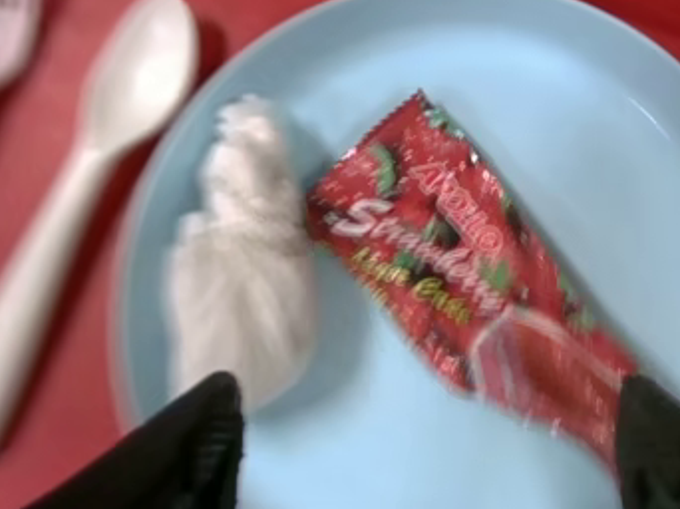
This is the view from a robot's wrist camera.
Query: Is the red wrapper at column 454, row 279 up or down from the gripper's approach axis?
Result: down
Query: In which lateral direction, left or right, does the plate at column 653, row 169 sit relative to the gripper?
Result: right
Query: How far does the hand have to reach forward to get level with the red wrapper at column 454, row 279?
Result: 8.3 cm
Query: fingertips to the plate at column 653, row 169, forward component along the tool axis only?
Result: 10.0 cm
